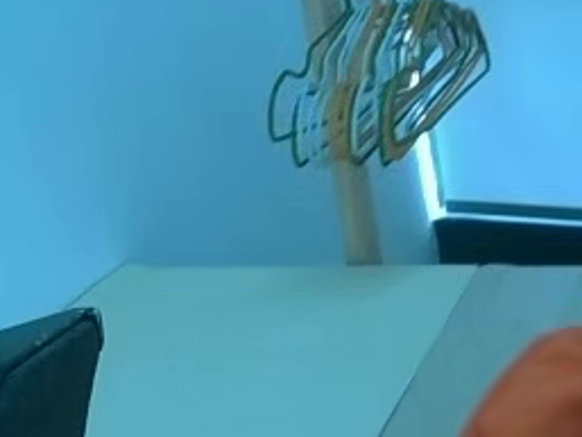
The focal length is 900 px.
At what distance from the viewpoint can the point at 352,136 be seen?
795 millimetres

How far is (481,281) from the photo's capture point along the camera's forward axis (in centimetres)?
80.8

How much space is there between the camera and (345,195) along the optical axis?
95.2cm

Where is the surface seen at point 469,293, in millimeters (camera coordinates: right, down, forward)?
(158, 66, 792)

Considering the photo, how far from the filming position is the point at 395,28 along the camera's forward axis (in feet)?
2.798

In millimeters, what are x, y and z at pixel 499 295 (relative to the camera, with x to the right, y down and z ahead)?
(180, 67, 777)

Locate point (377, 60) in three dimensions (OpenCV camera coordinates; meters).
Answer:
(0.078, -0.145, 0.836)

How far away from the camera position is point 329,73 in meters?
0.836

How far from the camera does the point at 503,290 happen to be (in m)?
0.785

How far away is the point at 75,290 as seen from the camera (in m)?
0.929

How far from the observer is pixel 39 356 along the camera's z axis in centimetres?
8.4

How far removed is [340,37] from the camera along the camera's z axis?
2.851ft
